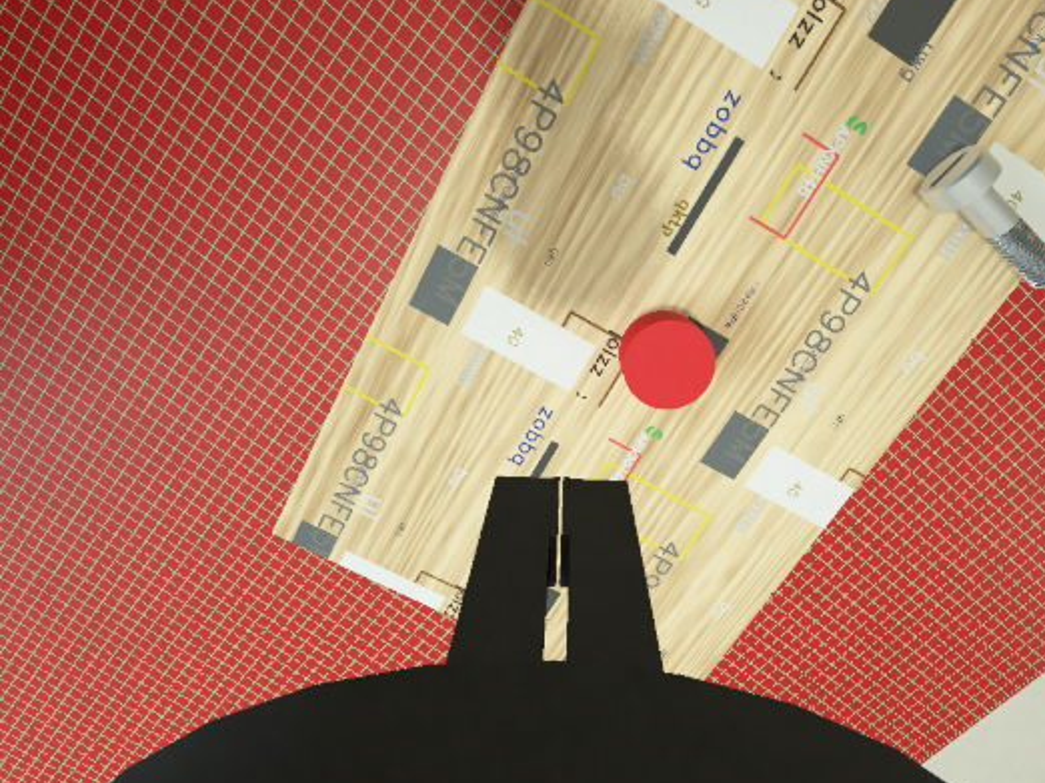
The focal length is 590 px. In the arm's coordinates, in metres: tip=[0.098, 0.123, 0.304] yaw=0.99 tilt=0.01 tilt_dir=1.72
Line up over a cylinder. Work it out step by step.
Cylinder: pixel (665, 359)
Going straight down, the gripper lands at: (563, 305)
Offset right in the image ≈ 0.063 m
Offset up in the image ≈ -0.025 m
Image right, in the arm's axes = (cos(yaw), sin(yaw)) = (cos(0.99), sin(0.99)) = (0.549, 0.836)
Image up, in the arm's axes = (-sin(yaw), cos(yaw)) = (-0.836, 0.549)
Move = offset right × image right + offset up × image up = 0.063 × (0.549, 0.836) + (-0.025) × (-0.836, 0.549) = (0.055, 0.039) m
Goal = tip + move = (0.098, 0.123) + (0.055, 0.039) = (0.153, 0.162) m
Distance to move = √(0.055² + 0.039²) = 0.067 m
Already lined up (within 0.02 m)? 0.067 ≥ 0.02, so no
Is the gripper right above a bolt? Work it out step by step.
Bolt: pixel (989, 213)
Going straight down, the gripper lands at: (563, 305)
Offset right in the image ≈ 0.243 m
Offset up in the image ≈ 0.066 m
Image right, in the arm's axes = (cos(yaw), sin(yaw)) = (cos(0.99), sin(0.99)) = (0.549, 0.836)
Image up, in the arm's axes = (-sin(yaw), cos(yaw)) = (-0.836, 0.549)
Move = offset right × image right + offset up × image up = 0.243 × (0.549, 0.836) + 0.066 × (-0.836, 0.549) = (0.078, 0.239) m
Goal = tip + move = (0.098, 0.123) + (0.078, 0.239) = (0.176, 0.362) m
Distance to move = √(0.078² + 0.239²) = 0.251 m
Lined up (within 0.02 m)? 0.251 ≥ 0.02, so no
